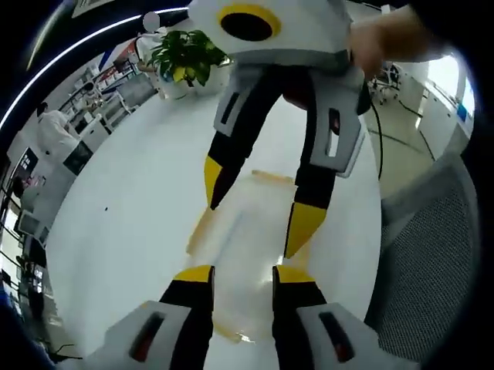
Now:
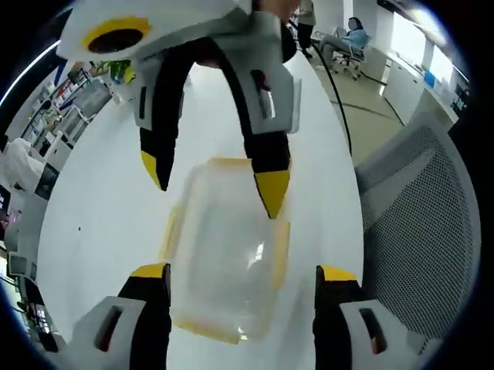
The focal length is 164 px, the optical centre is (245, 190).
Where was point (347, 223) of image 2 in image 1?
[365, 252]
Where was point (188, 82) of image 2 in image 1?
hidden
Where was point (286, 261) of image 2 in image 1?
hidden
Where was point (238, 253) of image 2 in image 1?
[260, 262]
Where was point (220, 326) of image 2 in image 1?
[225, 326]
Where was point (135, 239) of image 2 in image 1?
[163, 230]
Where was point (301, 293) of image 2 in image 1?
hidden
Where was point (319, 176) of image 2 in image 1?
[347, 204]
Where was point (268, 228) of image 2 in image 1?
hidden
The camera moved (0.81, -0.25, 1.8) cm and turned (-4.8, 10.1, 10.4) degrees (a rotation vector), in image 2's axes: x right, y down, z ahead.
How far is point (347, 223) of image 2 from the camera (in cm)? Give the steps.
Same point in image 1: (365, 252)
Lens distortion: too large to triangulate
Estimated depth: about 19.6 cm
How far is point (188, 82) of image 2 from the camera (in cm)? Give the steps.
Same point in image 1: hidden, so can't triangulate
Estimated depth: about 46.4 cm
